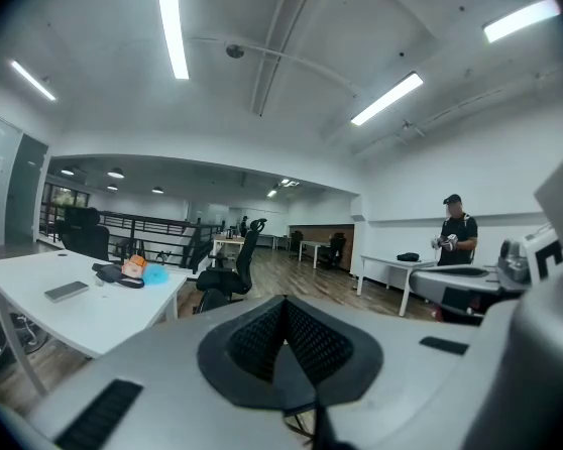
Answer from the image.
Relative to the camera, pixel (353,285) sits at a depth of 3.25 meters.
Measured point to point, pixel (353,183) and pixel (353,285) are 2.58 meters apart.
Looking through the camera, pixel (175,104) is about 2.44 meters away.
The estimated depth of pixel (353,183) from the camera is 3.73 meters.
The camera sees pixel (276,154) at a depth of 3.16 meters.
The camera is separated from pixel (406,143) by 2.53 meters.
